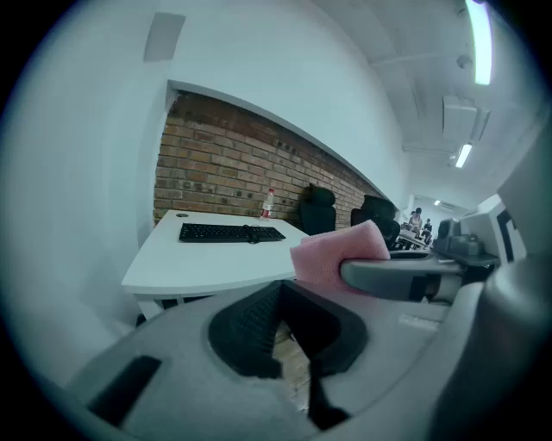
How far into the scene is the point at (323, 156), counting from the camera? -> around 112.2 cm
Compute the norm of the vector from the point at (388, 166) to the point at (345, 171). -> around 121.5 cm
closest to cam between the point at (214, 220) and the point at (362, 120)? -> the point at (214, 220)
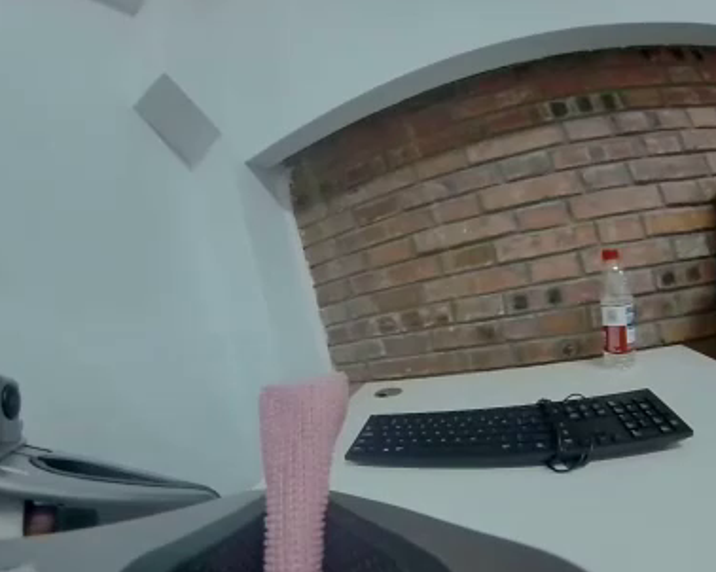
How far into the scene is the point at (525, 535), counting from the camera? -> around 18.2 cm
Compute the norm of the vector from the point at (88, 260) to the point at (226, 381). -> around 40.2 cm
closest to cam between the point at (88, 260) and the point at (169, 146)? -> the point at (88, 260)
